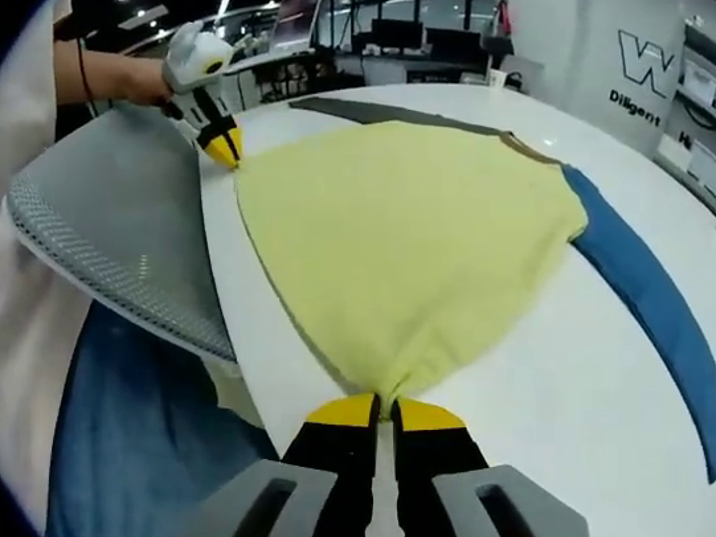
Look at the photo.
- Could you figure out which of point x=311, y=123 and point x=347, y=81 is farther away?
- point x=347, y=81
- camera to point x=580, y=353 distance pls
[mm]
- 135 millimeters
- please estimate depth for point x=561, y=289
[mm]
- 173 millimeters
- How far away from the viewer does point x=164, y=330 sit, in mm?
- 128 millimeters
